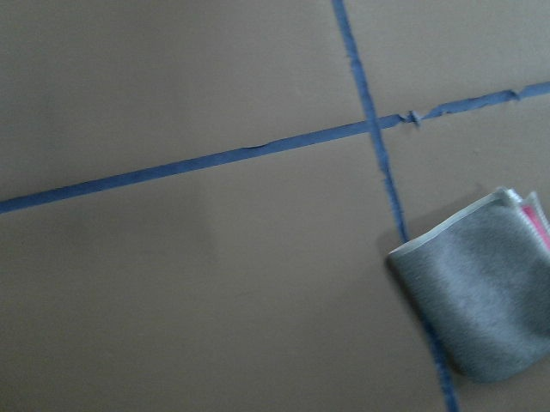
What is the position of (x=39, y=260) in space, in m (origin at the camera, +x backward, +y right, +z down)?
(-0.335, -0.198, 0.044)

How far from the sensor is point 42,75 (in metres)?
0.35

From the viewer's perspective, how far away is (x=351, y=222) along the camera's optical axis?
1.110 ft

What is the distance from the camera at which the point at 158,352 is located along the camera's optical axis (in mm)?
330

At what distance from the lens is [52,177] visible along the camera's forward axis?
0.34 m

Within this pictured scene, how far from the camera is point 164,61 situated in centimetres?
34.8

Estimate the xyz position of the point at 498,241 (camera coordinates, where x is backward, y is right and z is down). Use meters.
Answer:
(-0.336, 0.188, 0.028)

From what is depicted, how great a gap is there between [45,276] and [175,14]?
0.827 feet

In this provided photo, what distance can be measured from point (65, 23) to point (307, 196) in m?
0.26

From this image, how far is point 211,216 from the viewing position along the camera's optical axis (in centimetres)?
33.9

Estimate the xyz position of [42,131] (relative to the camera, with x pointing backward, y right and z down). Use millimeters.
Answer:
(-343, -200, -66)

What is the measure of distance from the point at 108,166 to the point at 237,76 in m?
0.14

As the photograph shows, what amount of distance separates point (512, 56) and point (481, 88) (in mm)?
42

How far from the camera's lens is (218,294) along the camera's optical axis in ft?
1.10

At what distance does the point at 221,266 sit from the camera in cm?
33.6

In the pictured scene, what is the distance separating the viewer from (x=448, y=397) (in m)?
0.33

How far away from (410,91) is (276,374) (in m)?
0.27

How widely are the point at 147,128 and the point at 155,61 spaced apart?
6.0 centimetres
